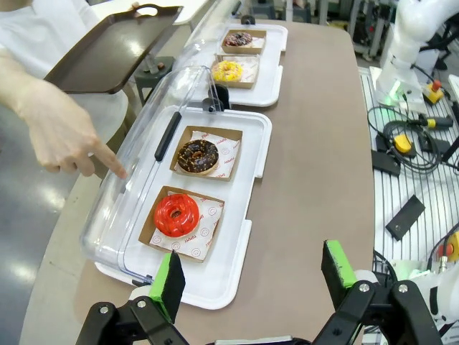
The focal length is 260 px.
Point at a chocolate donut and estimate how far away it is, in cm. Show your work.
Position in the image: (198, 156)
Opposite edges: (179, 153), (218, 159)
Size in the image = sqrt((218 - 179)^2 + (159 - 153)^2) = 39 px
Physical size: about 8.9 cm
Depth = focal length * physical size / size in the image = 260 * 8.9 / 39 = 59.3 cm
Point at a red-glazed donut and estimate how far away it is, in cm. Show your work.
Position in the image: (176, 218)
Opposite edges: (154, 215), (199, 215)
Size in the image = 199 - 154 = 45 px
Physical size: about 8.9 cm
Depth = focal length * physical size / size in the image = 260 * 8.9 / 45 = 51.4 cm
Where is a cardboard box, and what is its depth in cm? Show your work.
Position in the image: (233, 134)
Opposite edges: (176, 148), (239, 156)
Size in the image = sqrt((239 - 176)^2 + (156 - 148)^2) = 64 px
Physical size: about 14.8 cm
Depth = focal length * physical size / size in the image = 260 * 14.8 / 64 = 60.1 cm
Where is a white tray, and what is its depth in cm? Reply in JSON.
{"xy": [212, 279], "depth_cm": 45.4}
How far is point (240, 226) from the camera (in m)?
0.51
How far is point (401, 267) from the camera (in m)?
0.54
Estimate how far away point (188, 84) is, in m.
0.48
